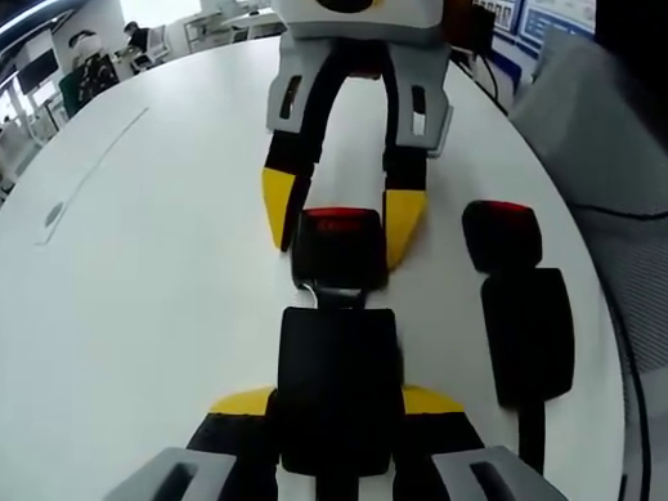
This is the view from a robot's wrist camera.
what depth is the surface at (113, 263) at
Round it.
7 inches

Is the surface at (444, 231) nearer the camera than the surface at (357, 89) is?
Yes

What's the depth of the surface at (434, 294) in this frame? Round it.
6 inches

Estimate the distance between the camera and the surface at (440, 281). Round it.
6 inches

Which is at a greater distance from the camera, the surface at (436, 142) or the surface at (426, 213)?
The surface at (426, 213)

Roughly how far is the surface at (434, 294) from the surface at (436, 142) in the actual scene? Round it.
3 inches

